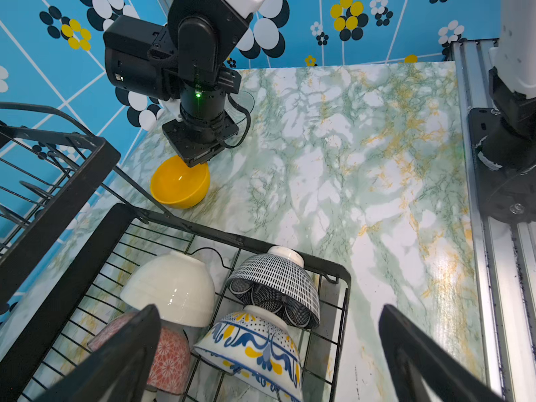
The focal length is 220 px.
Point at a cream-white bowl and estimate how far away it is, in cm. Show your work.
Location: (172, 282)
Opposite edges: (135, 271), (213, 303)
Span in the image = √((213 − 135)² + (303 − 271)²) = 84 px
Real span ≈ 10.0 cm
Distance = focal length × real span ÷ span in the image = 220 × 10.0 ÷ 84 = 26.2 cm
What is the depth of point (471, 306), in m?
0.265
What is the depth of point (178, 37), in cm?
20.1
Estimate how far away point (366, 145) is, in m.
0.422
